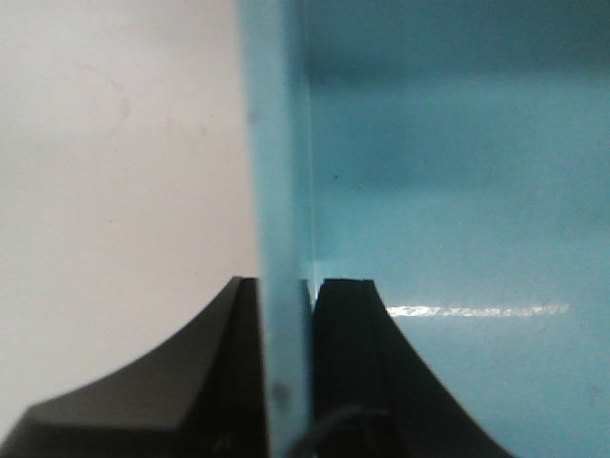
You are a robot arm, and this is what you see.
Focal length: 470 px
> How far apart are pixel (570,52) and pixel (404,152) in real space, point to point, in meters? Digits only.
0.063
> How far apart are pixel (204,23) and pixel (60,186) in real space, point to point, in meters? Digits only.
0.107
> How far apart are pixel (570,389) and pixel (452,92) in real space, point to point, in meters? Digits only.
0.131
> Taking 0.08 m as the threshold, is pixel (404,152) beyond it from the camera? Write 1 for yes and 0 for no.
1
> what depth is pixel (60,186) at
(in meters) Digits only.
0.230
